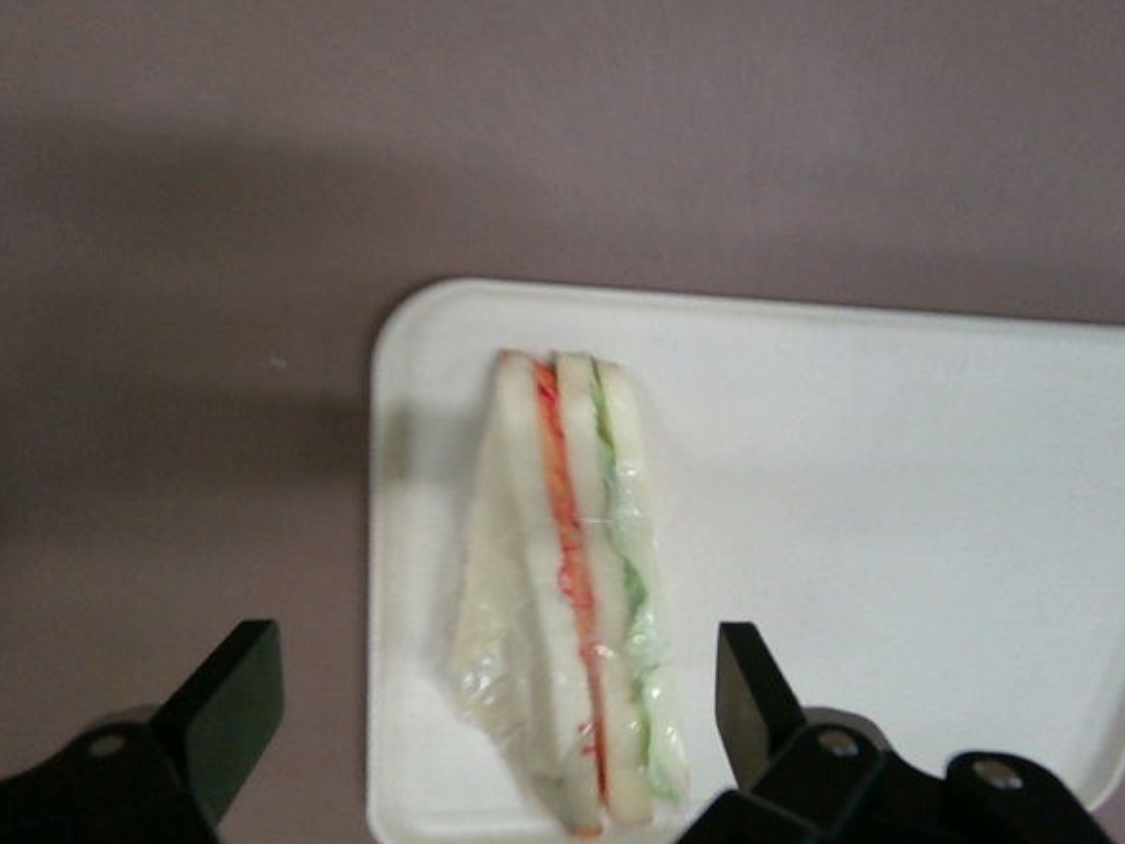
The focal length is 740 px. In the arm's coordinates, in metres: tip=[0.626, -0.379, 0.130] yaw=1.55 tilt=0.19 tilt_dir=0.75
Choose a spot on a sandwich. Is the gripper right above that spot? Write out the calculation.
Sandwich: pixel (574, 596)
Going straight down, the gripper lands at: (481, 438)
Offset right in the image ≈ 0.025 m
Offset up in the image ≈ -0.031 m
Image right, in the arm's axes = (cos(yaw), sin(yaw)) = (cos(1.55), sin(1.55)) = (0.021, 1.000)
Image up, in the arm's axes = (-sin(yaw), cos(yaw)) = (-1.000, 0.021)
Move = offset right * image right + offset up * image up = 0.025 * (0.021, 1.000) + (-0.031) * (-1.000, 0.021) = (0.032, 0.024) m
New position = tip + move = (0.626, -0.379) + (0.032, 0.024) = (0.658, -0.355) m
Length of the move = sqrt(0.032^2 + 0.024^2) = 0.040 m
Lined up (within 0.02 m)? 0.040 >= 0.02, so no
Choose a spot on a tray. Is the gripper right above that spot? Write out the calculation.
Tray: pixel (900, 500)
Going straight down, the gripper lands at: (481, 438)
Offset right in the image ≈ 0.177 m
Offset up in the image ≈ -0.042 m
Image right, in the arm's axes = (cos(yaw), sin(yaw)) = (cos(1.55), sin(1.55)) = (0.021, 1.000)
Image up, in the arm's axes = (-sin(yaw), cos(yaw)) = (-1.000, 0.021)
Move = offset right * image right + offset up * image up = 0.177 * (0.021, 1.000) + (-0.042) * (-1.000, 0.021) = (0.046, 0.176) m
New position = tip + move = (0.626, -0.379) + (0.046, 0.176) = (0.672, -0.203) m
Length of the move = sqrt(0.046^2 + 0.176^2) = 0.182 m
Lined up (within 0.02 m)? 0.182 >= 0.02, so no
